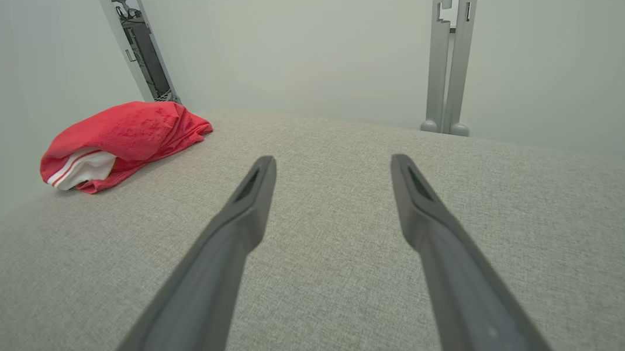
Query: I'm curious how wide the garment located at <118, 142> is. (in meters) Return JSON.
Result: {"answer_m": 0.093}
